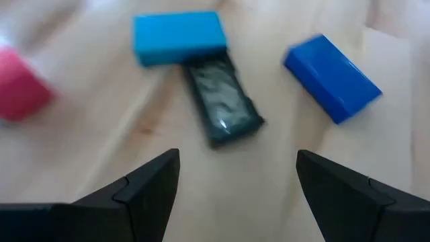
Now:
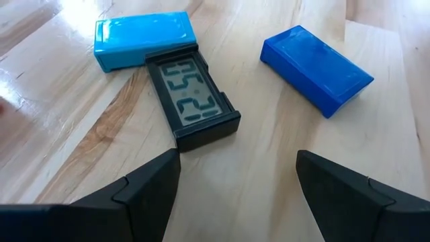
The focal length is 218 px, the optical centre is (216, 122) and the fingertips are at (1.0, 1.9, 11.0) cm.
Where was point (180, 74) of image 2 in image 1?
[212, 78]
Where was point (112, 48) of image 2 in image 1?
[152, 47]
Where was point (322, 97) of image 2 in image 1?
[334, 105]
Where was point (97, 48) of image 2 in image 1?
[138, 45]
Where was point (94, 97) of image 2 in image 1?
[134, 91]
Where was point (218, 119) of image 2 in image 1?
[245, 124]
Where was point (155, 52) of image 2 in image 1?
[191, 56]
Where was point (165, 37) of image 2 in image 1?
[199, 40]
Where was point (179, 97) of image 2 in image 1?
[211, 100]
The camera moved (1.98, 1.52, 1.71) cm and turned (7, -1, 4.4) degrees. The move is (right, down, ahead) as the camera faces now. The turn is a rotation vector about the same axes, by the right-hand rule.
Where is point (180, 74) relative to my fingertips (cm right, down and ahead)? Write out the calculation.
Match in image 1: (212, 78)
Lens distortion: small
With the camera's turn undone = (212, 78) rotated by (-7, 1, -4.4) degrees = (214, 105)
Shift in x = 214 - 180 = 34 px
Pixels from centre = 214 - 216 = -2 px
Depth = (focal length * move right - pixels from centre * move ahead) / shift = (218 * 1.98 - (-2) * 1.71) / 34 = (431.64 - (-3.42)) / 34 = 435.06 / 34 = 12.8 cm
Right of the camera = (x - centre x) * depth / focal length = (180 - 216) * 12.8 / 218 = -2.1 cm
Down from the camera = (y - centre y) * depth / focal length = (74 - 122) * 12.8 / 218 = -2.8 cm
From the fingertips = (right, down, depth) - fingertips = (-2.1, -2.8, 12.8) - (1.0, 1.9, 11.0) = (-3.1, -4.7, 1.8) cm
Would closing now pinch that exact spot? no
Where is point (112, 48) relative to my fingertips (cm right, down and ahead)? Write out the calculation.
Match in image 1: (152, 47)
Lens distortion: small
With the camera's turn undone = (152, 47) rotated by (-7, 1, -4.4) degrees = (154, 81)
Shift in x = 154 - 112 = 42 px
Pixels from centre = 154 - 216 = -62 px
Depth = (focal length * move right - pixels from centre * move ahead) / shift = (218 * 1.98 - (-62) * 1.71) / 42 = (431.64 - (-106.02)) / 42 = 537.66 / 42 = 12.8 cm
Right of the camera = (x - centre x) * depth / focal length = (112 - 216) * 12.8 / 218 = -6.1 cm
Down from the camera = (y - centre y) * depth / focal length = (48 - 122) * 12.8 / 218 = -4.3 cm
From the fingertips = (right, down, depth) - fingertips = (-6.1, -4.3, 12.8) - (1.0, 1.9, 11.0) = (-7.1, -6.2, 1.8) cm
Would closing now pinch that exact spot? no
